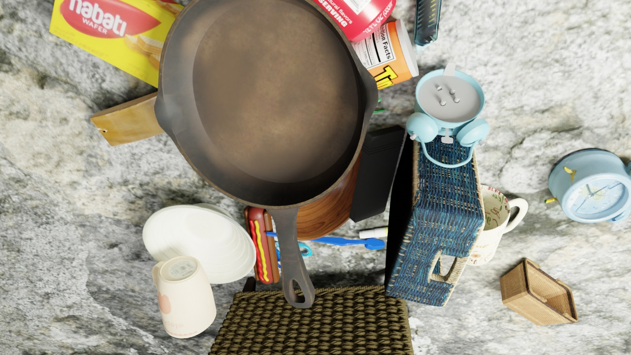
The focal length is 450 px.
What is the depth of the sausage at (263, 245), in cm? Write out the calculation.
Edge pixels: (256, 207), (268, 283)
Actual size across the view ≈ 12.2 cm
Apparent size = √((268 − 256)² + (283 − 207)²) = 77 px
Distance = focal length × actual size / apparent size = 450 × 12.2 / 77 = 71.3 cm
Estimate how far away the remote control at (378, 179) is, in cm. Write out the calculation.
Edge pixels: (388, 127), (361, 220)
Actual size across the view ≈ 12.7 cm
Apparent size = √((388 − 361)² + (220 − 127)²) = 97 px
Distance = focal length × actual size / apparent size = 450 × 12.7 / 97 = 58.9 cm
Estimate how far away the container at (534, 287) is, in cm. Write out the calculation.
Edge pixels: (505, 274), (576, 321)
Actual size across the view ≈ 13.5 cm
Apparent size = √((576 − 505)² + (321 − 274)²) = 85 px
Distance = focal length × actual size / apparent size = 450 × 13.5 / 85 = 71.5 cm
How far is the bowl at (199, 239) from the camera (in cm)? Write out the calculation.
Edge pixels: (148, 218), (254, 262)
Actual size across the view ≈ 18.2 cm
Apparent size = √((254 − 148)² + (262 − 218)²) = 115 px
Distance = focal length × actual size / apparent size = 450 × 18.2 / 115 = 71.2 cm
